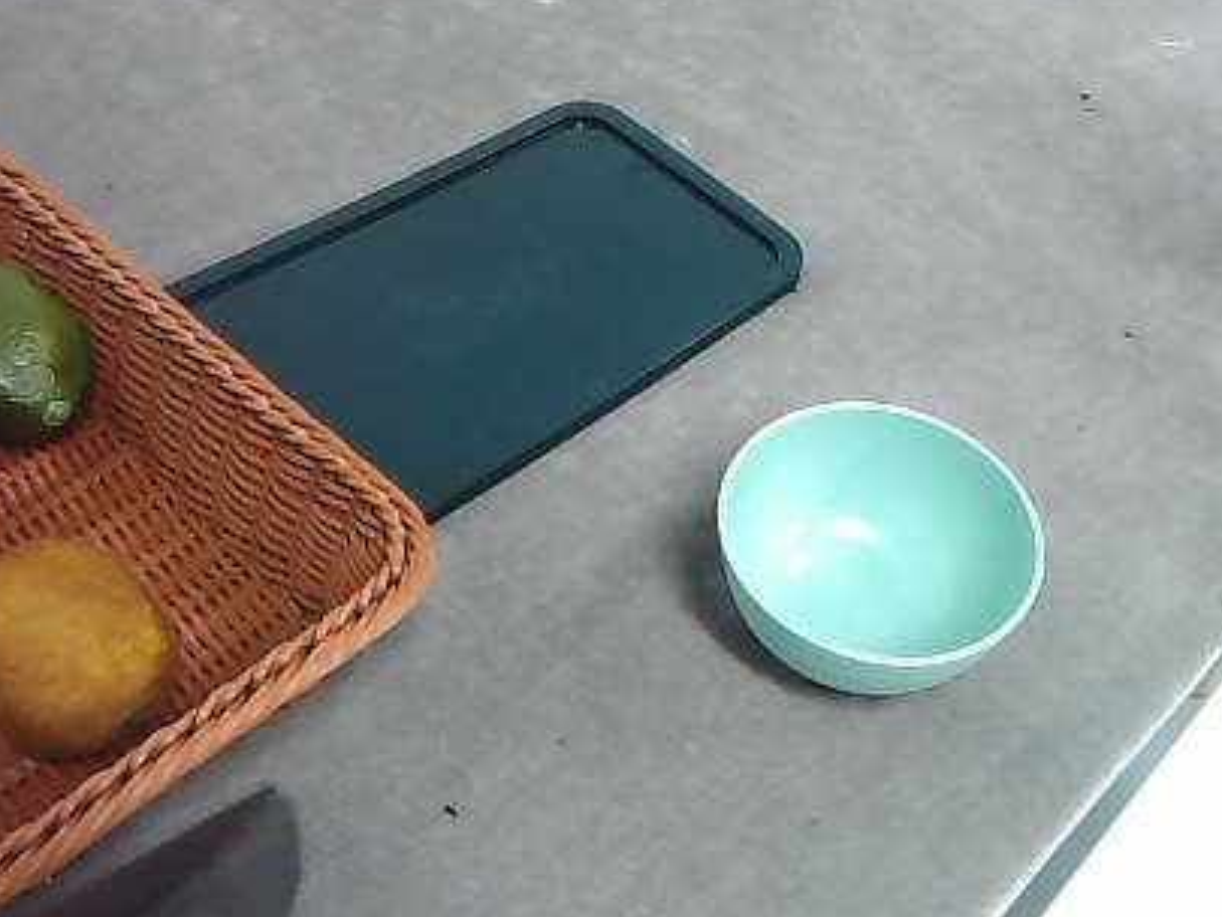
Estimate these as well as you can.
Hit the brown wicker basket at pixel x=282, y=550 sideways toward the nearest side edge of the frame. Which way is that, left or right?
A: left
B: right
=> A: left
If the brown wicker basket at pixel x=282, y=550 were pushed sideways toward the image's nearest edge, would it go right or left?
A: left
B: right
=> A: left
